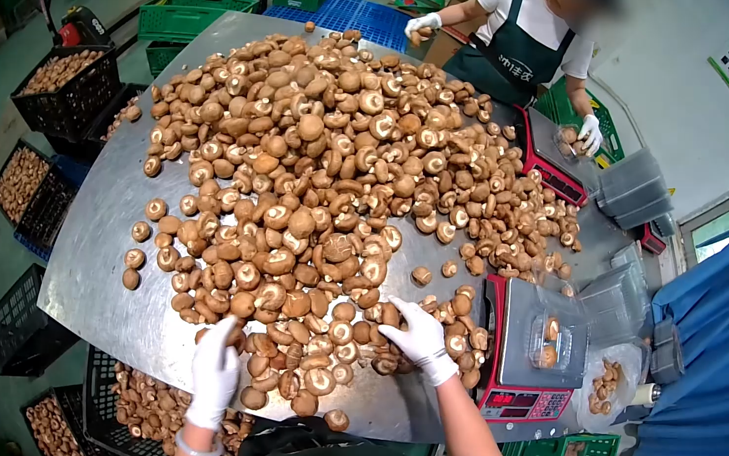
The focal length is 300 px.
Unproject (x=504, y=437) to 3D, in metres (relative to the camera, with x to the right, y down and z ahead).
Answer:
(0.333, 0.488, 0.530)

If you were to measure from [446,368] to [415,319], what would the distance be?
0.094 m

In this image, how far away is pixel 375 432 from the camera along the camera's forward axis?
1.562 feet

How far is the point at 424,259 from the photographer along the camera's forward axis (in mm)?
649

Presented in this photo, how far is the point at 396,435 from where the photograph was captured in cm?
48.3

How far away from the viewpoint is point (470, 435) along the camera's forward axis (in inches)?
13.68

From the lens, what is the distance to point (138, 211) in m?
0.516

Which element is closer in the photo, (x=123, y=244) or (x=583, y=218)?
(x=123, y=244)

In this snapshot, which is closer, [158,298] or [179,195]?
[158,298]

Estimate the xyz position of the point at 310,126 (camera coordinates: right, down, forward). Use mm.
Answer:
(-99, -189, 534)

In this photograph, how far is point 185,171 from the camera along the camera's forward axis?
1.896 ft

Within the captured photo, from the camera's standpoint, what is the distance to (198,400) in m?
0.328

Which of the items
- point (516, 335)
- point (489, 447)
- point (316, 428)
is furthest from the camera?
point (516, 335)

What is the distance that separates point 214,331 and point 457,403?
0.374m

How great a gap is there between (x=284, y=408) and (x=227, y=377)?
16.4 centimetres

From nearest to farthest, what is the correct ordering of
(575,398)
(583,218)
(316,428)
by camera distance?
1. (316,428)
2. (575,398)
3. (583,218)

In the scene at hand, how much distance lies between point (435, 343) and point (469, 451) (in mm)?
186

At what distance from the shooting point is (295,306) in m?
0.479

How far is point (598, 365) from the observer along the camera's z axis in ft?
1.946

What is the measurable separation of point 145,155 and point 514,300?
0.879 m

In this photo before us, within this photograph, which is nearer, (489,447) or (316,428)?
(489,447)

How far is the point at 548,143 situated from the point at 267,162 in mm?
851

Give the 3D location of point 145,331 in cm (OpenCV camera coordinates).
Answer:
(-41.7, 19.0, 44.1)
